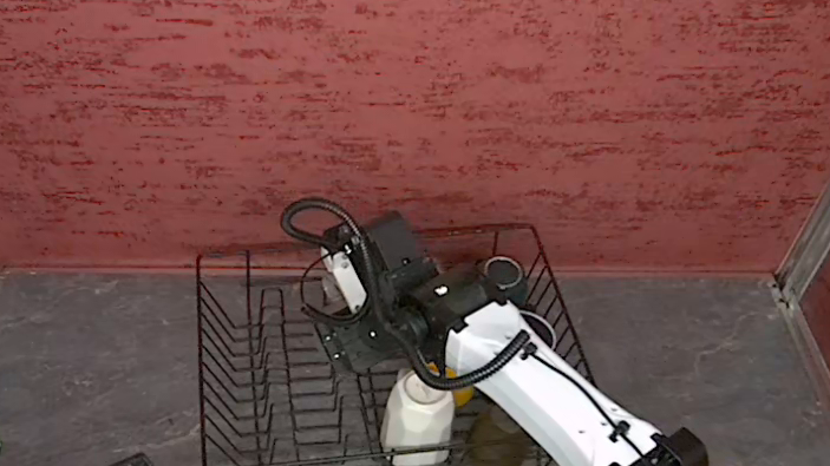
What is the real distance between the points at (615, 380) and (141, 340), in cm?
64.9
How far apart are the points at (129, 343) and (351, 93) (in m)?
0.44
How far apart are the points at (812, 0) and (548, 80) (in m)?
0.30
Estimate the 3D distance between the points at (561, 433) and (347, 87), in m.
0.57
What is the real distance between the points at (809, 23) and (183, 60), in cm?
72.0
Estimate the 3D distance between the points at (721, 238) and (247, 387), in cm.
71.1
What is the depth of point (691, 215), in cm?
119.9
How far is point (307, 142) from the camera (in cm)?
109.4
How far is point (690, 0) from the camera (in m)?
0.95
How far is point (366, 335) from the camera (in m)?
0.89
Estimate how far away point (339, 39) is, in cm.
98.3
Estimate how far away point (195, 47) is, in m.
0.99
